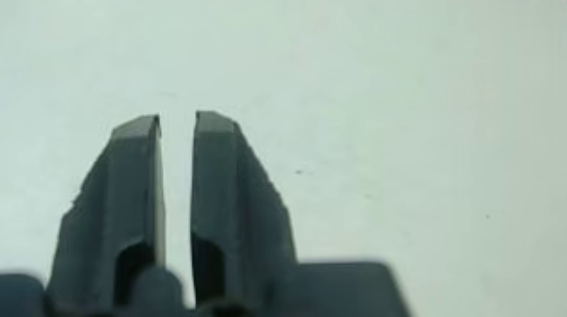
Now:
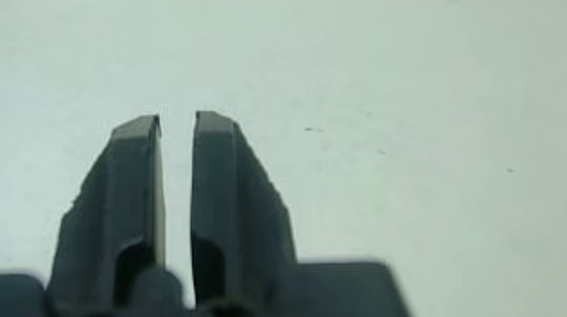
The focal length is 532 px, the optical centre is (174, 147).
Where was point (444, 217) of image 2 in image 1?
[424, 259]
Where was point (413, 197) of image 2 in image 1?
[396, 240]
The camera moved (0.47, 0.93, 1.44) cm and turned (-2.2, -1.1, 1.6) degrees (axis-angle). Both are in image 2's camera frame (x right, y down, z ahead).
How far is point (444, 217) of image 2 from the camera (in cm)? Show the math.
In image 1: (424, 259)
Lens distortion: small
Without the rotation = (424, 259) rotated by (2.2, 1.1, -1.6) degrees = (438, 232)
Shift in y = 232 - 217 = 15 px
Pixels from centre = 232 - 147 = 85 px
Depth = (focal length * move down - pixels from centre * move ahead) / shift = (532 * 0.93 - 85 * 1.44) / 15 = (494.76 - 122.4) / 15 = 372.36 / 15 = 24.8 cm
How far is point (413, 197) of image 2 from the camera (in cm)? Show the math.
In image 1: (396, 240)
Lens distortion: small
Without the rotation = (396, 240) rotated by (2.2, 1.1, -1.6) degrees = (409, 213)
Shift in y = 213 - 197 = 16 px
Pixels from centre = 213 - 147 = 66 px
Depth = (focal length * move down - pixels from centre * move ahead) / shift = (532 * 0.93 - 66 * 1.44) / 16 = (494.76 - 95.04) / 16 = 399.72 / 16 = 25.0 cm
